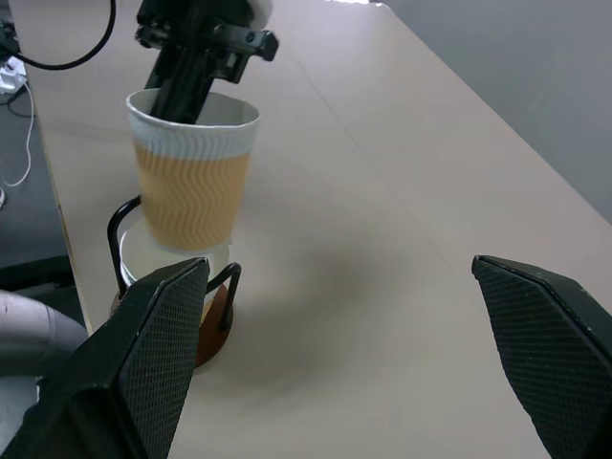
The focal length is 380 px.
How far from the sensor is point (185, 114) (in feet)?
0.715

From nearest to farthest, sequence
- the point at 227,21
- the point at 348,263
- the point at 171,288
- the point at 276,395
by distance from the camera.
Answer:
the point at 171,288 → the point at 227,21 → the point at 276,395 → the point at 348,263

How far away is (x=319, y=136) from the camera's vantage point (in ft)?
1.795

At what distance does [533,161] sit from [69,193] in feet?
2.394

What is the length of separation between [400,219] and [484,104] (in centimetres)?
43.7

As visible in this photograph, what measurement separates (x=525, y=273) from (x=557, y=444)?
0.107 ft

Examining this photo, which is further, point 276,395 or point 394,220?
point 394,220

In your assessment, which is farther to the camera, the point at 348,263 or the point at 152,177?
the point at 348,263

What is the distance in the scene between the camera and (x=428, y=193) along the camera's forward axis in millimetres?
538

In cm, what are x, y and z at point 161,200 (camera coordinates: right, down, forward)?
(-8.2, -1.8, 22.1)

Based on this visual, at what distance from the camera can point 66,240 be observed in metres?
0.356

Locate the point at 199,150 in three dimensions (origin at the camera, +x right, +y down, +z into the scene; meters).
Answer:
(-0.053, -0.042, 0.198)

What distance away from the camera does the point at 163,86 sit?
0.216 metres

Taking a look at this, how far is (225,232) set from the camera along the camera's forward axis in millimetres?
253

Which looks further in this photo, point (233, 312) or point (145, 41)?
point (233, 312)

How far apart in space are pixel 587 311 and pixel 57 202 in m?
0.433

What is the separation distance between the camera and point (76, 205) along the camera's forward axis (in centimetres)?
38.0

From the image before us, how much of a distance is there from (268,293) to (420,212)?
0.250m

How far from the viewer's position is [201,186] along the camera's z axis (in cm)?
21.4

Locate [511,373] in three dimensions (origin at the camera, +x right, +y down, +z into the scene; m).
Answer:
(0.048, 0.033, 0.085)

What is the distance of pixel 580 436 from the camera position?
0.213 ft

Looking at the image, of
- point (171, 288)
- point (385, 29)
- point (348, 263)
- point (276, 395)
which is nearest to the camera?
point (171, 288)

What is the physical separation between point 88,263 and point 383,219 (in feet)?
1.098
